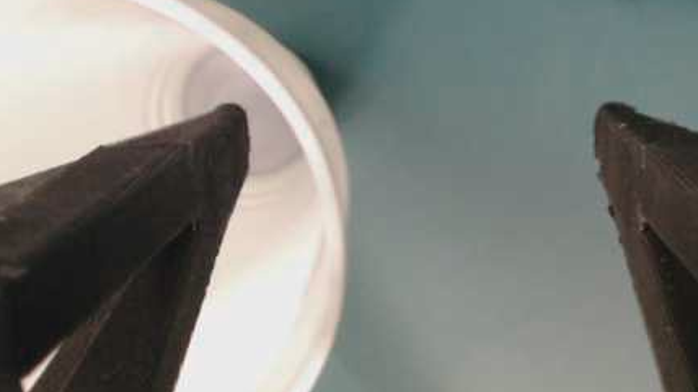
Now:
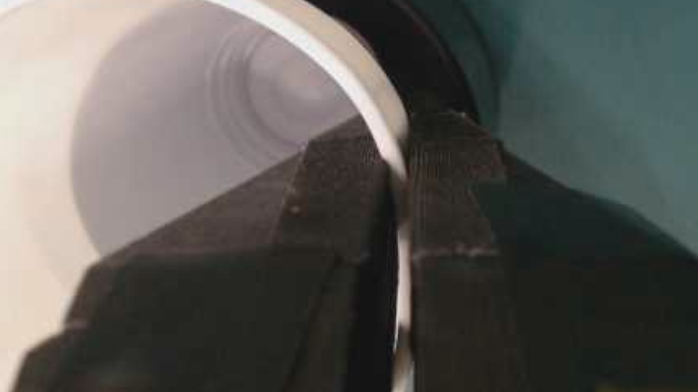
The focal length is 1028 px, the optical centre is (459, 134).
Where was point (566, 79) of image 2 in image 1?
out of view
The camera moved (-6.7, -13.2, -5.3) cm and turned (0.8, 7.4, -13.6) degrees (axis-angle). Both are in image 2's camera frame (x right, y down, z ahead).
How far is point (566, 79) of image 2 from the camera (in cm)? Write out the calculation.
Same point in image 1: out of view, so can't triangulate
Estimated depth ≈ 22.7 cm
